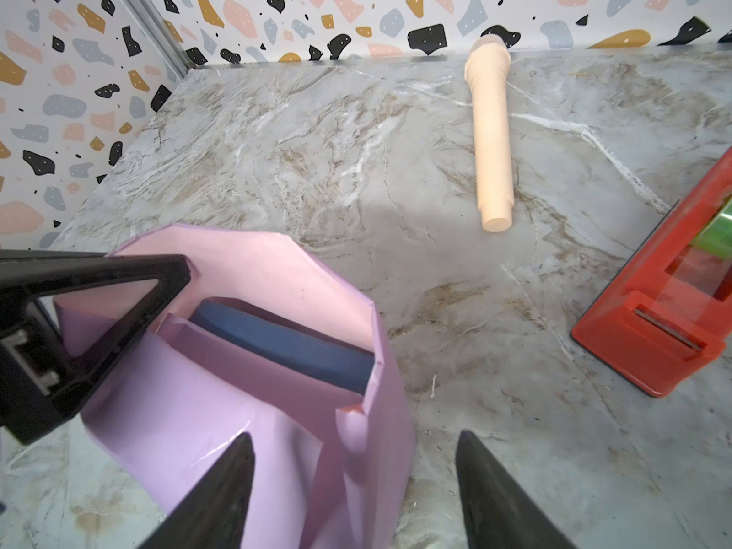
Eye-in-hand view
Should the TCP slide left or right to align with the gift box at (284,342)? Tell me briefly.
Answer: From what I can see, left.
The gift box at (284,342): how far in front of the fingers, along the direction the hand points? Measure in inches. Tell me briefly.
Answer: About 2 inches along the axis.
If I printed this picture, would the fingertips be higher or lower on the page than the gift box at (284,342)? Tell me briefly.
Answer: In the picture, the fingertips appear lower than the gift box at (284,342).
